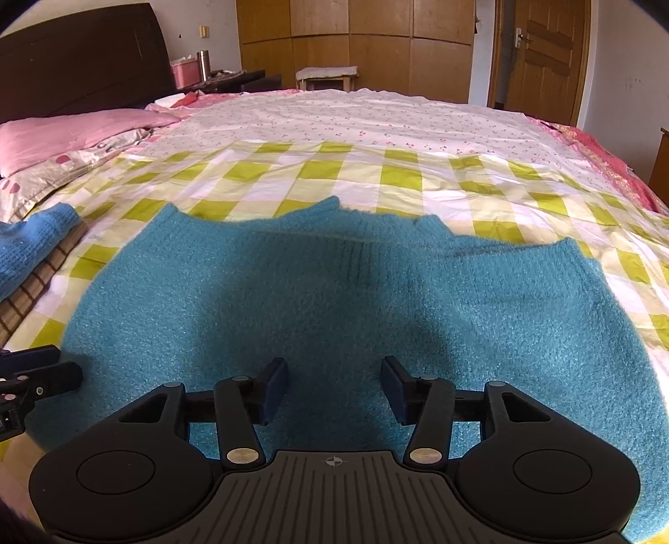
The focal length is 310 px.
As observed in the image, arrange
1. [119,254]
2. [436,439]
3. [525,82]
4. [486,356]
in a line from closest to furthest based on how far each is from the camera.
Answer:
[436,439]
[486,356]
[119,254]
[525,82]

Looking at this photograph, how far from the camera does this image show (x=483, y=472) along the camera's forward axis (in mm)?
49

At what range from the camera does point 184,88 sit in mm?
1199

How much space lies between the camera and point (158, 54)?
0.987m

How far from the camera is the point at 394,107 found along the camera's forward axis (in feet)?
2.487

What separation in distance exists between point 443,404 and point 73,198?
2.259ft

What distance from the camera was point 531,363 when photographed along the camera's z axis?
0.160 meters

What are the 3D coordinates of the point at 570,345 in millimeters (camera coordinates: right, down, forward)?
(155, 37, 160)

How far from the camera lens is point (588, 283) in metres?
0.184

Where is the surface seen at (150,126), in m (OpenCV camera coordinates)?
(-0.593, -0.525, 0.777)

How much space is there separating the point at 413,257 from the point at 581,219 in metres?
0.317

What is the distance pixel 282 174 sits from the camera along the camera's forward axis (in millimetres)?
408

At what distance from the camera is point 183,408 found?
0.251ft

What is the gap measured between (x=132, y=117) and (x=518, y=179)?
1.071m

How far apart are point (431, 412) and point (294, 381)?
0.316 feet

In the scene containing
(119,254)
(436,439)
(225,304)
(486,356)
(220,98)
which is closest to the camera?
(436,439)

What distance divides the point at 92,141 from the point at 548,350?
1.053 meters

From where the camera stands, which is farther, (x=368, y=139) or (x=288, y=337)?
(x=368, y=139)

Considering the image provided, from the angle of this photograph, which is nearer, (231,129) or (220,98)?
(231,129)

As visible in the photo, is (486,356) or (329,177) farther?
(329,177)

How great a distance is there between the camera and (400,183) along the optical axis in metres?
0.379

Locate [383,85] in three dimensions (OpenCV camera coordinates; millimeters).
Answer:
(337, -1408, 1808)

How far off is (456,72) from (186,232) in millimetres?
2215
